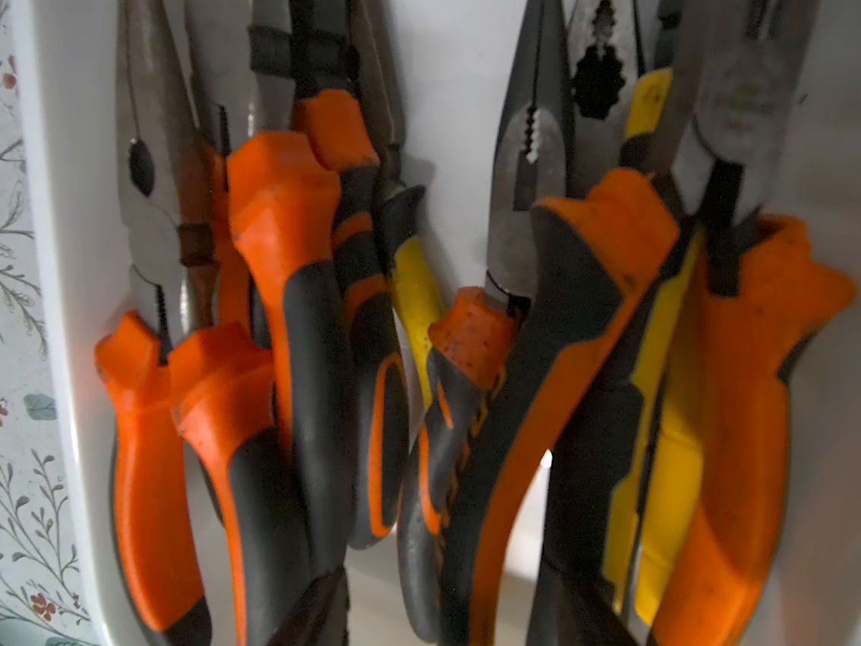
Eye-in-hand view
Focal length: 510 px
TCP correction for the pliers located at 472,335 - right: 0.1 inches and up: 1.2 inches
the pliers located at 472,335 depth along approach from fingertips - 1.6 inches
